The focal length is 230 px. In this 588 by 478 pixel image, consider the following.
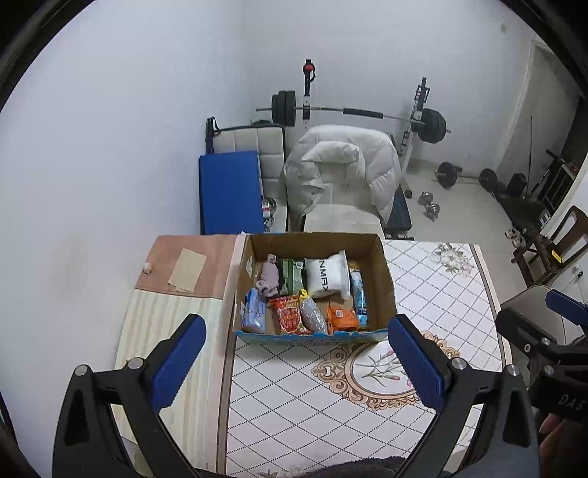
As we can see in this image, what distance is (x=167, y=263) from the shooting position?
63.8cm

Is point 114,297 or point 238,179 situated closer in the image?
point 114,297

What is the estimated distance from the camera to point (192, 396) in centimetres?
41.2

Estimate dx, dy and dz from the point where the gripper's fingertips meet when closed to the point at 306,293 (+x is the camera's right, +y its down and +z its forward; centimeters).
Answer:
(2.4, 7.2, 41.4)

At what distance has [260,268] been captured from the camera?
2.040ft

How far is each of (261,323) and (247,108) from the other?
177.6cm

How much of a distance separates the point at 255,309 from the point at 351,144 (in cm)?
85.8

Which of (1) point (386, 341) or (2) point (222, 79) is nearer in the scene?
(1) point (386, 341)

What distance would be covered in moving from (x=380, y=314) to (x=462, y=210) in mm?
2078

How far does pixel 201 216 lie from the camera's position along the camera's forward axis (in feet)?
3.452

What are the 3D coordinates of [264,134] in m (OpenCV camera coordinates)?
(-0.163, -0.573, 1.011)

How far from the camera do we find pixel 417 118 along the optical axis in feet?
5.096

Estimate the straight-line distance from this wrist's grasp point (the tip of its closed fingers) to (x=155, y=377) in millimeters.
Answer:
88

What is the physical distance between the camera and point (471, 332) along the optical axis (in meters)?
0.483

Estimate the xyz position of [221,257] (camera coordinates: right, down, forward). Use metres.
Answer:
(-0.228, 0.025, 0.652)

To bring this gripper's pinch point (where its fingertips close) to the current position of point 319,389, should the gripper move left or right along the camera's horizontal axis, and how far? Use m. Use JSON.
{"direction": "right", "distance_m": 0.050}

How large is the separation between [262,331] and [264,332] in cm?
2.6

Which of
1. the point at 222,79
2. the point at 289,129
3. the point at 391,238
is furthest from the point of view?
the point at 289,129

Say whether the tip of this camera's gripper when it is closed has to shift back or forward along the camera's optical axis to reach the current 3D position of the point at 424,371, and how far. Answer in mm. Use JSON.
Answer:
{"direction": "back", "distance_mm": 60}

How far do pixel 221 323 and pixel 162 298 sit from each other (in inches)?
8.18

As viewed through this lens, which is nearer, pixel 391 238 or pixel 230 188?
pixel 230 188

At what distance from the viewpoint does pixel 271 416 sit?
39.9cm

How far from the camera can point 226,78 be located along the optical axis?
1068 mm

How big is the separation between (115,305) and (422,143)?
2.777 meters

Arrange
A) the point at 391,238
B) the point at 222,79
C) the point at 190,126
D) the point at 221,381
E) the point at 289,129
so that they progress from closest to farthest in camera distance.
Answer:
the point at 221,381
the point at 190,126
the point at 222,79
the point at 391,238
the point at 289,129

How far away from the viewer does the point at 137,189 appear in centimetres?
56.5

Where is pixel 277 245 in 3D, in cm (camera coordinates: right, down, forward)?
(-5.2, -1.1, 58.6)
